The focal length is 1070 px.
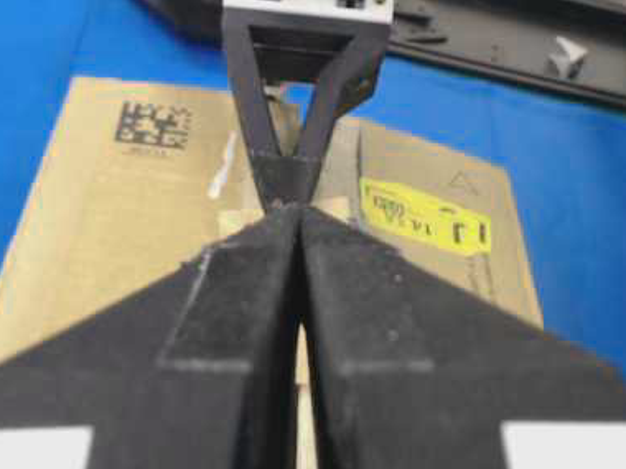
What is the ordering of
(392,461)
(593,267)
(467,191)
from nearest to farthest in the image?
(392,461), (467,191), (593,267)

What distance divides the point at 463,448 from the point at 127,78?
639 millimetres

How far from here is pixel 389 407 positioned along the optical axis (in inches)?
3.44

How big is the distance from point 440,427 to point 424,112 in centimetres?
68.9

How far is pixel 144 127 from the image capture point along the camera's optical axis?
468 millimetres

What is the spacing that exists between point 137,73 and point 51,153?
277mm

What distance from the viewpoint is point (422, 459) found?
84 millimetres

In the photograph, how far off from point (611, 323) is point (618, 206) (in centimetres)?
12.8

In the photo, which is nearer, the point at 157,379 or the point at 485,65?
the point at 157,379

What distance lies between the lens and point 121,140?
0.46 m

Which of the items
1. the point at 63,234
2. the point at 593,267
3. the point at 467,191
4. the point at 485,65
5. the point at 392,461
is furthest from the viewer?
the point at 485,65

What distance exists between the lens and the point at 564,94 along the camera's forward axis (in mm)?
840

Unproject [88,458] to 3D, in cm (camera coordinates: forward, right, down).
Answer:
(8.3, -1.7, 1.7)

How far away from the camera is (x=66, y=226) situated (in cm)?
40.6

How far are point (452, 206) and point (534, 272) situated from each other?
0.19m

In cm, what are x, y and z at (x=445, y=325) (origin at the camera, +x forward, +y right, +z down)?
(10.8, 1.3, 0.9)

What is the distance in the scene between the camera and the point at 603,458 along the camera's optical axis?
0.272ft

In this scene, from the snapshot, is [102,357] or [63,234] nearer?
[102,357]

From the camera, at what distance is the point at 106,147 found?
1.479 ft

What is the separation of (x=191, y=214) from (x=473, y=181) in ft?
0.48

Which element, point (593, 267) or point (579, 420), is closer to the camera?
point (579, 420)

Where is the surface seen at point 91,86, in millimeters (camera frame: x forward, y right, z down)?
(485, -101, -68)

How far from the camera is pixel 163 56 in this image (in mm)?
733
